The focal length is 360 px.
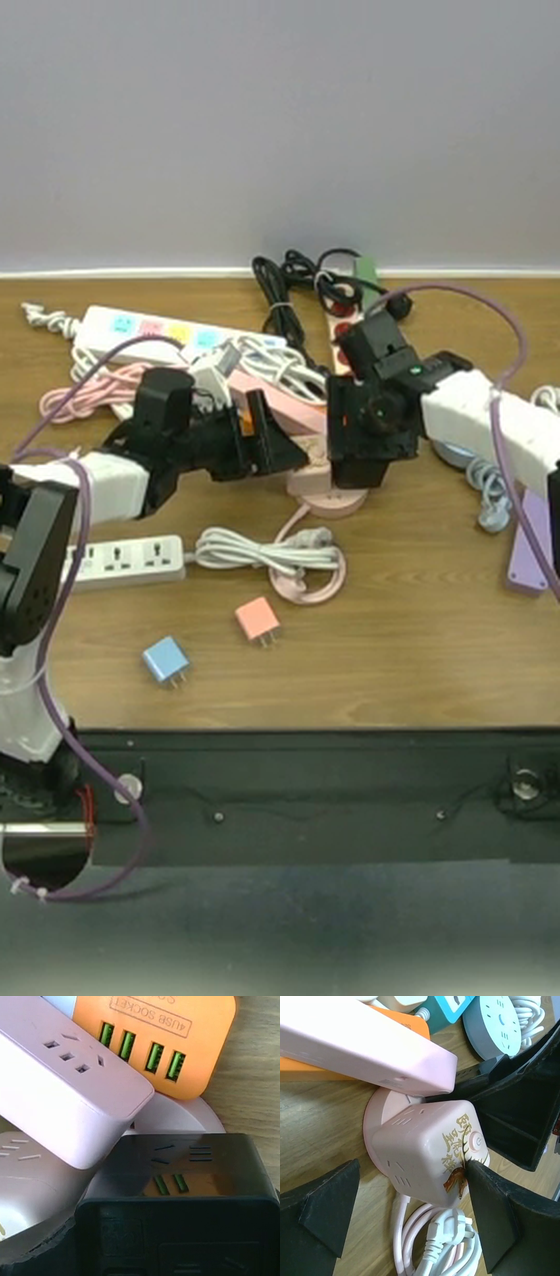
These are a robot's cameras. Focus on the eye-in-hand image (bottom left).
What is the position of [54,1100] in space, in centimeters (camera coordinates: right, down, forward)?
(-2.6, -1.1, 11.5)

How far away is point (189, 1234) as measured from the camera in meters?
0.10

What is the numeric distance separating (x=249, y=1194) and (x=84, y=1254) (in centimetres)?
5.3

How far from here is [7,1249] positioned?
0.300 feet

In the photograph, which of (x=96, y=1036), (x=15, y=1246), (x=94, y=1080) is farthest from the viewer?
(x=96, y=1036)

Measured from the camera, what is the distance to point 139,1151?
13.3cm

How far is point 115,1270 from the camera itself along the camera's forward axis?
0.357 feet

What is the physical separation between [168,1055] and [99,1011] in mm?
32

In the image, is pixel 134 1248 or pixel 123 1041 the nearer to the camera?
pixel 134 1248

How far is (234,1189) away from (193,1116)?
0.06 m

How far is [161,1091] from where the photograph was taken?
150 millimetres

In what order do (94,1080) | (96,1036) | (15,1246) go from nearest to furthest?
1. (15,1246)
2. (94,1080)
3. (96,1036)

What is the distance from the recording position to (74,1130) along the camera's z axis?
0.383 feet

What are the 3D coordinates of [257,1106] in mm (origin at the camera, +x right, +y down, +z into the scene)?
(57, -15, 170)

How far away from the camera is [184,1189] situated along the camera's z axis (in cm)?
10.7

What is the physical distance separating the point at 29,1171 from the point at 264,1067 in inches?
4.37

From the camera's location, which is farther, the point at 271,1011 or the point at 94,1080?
the point at 271,1011

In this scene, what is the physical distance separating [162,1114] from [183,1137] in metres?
0.02

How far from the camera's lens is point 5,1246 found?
93 mm

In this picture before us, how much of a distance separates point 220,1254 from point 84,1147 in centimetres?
5.4

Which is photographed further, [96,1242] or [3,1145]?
[3,1145]

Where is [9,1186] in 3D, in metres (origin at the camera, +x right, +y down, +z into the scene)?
(-0.042, 0.017, 0.125)

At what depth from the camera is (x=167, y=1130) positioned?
0.16m
